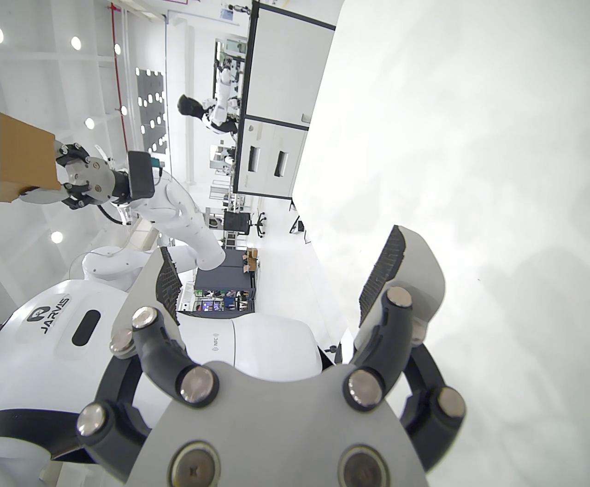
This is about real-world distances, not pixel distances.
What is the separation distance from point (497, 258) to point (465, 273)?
0.118 feet

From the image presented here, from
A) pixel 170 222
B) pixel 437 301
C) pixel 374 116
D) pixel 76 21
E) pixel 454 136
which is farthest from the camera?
pixel 76 21

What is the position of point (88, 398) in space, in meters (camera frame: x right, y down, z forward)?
(-0.293, 0.246, 0.311)

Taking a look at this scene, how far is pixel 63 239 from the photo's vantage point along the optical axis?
12.667 feet

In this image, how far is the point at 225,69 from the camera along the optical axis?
5.647 ft

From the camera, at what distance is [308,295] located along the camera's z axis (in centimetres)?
256.7

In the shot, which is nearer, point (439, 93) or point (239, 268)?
point (439, 93)

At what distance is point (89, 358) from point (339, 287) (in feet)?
1.485

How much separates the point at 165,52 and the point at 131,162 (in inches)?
260.52

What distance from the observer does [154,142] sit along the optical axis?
18.461 feet

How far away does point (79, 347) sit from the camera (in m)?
0.342

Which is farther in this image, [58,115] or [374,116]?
[58,115]

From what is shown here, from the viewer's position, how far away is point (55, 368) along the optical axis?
1.007ft

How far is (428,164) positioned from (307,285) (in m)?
2.421

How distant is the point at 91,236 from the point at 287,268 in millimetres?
4213

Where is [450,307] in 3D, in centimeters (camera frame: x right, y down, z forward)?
(18.3, 8.0, 23.2)

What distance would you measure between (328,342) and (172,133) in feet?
19.200

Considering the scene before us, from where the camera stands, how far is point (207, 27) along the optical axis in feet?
15.542

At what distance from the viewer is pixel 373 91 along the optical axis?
0.395 metres

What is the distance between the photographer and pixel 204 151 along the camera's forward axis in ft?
19.031

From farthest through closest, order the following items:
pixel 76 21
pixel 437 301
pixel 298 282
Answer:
pixel 76 21, pixel 298 282, pixel 437 301

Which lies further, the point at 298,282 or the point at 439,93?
the point at 298,282

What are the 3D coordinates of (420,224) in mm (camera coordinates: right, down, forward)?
(177, -14, 281)
